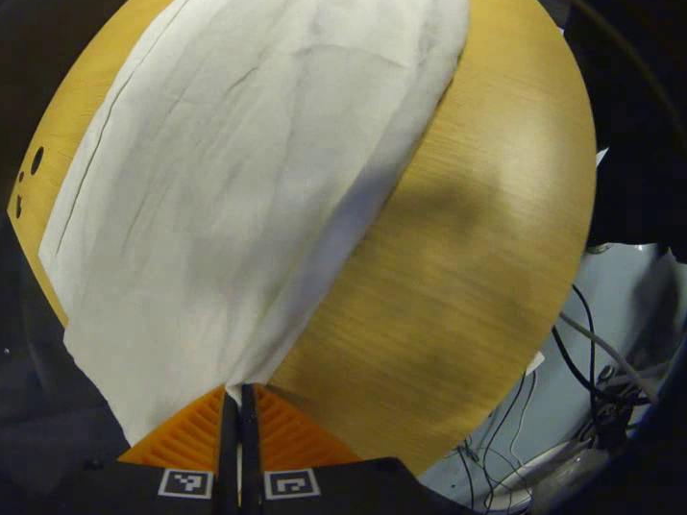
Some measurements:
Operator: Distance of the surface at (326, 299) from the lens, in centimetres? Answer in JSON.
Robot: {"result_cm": 13.3}
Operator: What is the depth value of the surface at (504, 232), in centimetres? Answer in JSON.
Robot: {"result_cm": 11.2}
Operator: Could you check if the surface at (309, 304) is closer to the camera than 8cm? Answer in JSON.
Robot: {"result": false}
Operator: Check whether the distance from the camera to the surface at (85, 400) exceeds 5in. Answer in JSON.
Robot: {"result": true}
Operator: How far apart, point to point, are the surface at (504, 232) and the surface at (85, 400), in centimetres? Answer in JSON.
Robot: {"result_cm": 62.3}
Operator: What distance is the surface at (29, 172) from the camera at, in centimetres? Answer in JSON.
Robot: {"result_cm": 31.4}
